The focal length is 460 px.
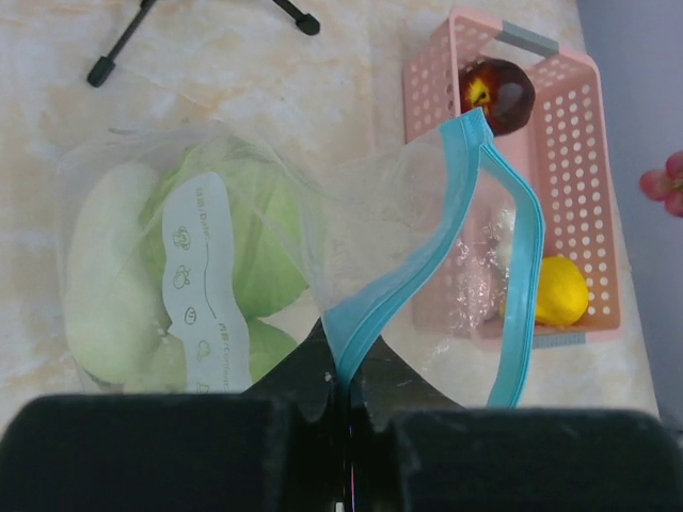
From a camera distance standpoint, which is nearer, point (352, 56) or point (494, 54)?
point (352, 56)

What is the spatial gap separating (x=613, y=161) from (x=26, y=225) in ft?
2.379

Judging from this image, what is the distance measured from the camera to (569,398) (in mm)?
526

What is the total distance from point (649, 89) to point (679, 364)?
0.386 m

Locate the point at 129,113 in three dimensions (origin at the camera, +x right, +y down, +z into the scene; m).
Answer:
(-0.155, -0.104, 0.337)

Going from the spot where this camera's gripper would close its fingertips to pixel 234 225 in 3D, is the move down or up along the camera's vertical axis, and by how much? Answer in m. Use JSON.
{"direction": "up", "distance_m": 0.033}

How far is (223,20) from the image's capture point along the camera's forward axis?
0.380 metres

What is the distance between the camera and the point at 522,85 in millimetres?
439

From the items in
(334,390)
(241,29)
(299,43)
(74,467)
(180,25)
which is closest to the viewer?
(74,467)

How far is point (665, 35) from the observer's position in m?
0.595

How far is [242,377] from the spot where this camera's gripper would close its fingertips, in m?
0.072

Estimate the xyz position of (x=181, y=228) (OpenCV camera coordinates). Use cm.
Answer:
(-6.9, -1.2, 20.1)

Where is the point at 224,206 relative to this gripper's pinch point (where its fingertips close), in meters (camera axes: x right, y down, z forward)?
(-0.053, -0.041, 0.056)

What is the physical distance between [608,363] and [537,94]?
342mm

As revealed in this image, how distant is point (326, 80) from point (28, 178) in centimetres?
25.0

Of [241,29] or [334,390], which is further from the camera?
[241,29]

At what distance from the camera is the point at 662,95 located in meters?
0.608

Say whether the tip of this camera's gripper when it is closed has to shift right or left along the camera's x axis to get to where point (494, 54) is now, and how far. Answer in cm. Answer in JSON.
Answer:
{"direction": "right", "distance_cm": 15.6}

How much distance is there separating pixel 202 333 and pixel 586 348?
0.507 metres

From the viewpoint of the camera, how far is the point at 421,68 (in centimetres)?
43.0

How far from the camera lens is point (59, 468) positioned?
1.23 inches

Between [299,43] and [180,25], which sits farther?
[299,43]

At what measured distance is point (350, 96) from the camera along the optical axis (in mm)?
431

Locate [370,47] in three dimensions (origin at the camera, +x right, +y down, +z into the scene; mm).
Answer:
(29, -204, 449)

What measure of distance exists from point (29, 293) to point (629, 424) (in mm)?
343

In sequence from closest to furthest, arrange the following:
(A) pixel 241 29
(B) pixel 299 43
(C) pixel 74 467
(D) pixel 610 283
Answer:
(C) pixel 74 467 < (A) pixel 241 29 < (B) pixel 299 43 < (D) pixel 610 283

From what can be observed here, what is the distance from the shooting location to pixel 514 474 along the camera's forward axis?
30 millimetres
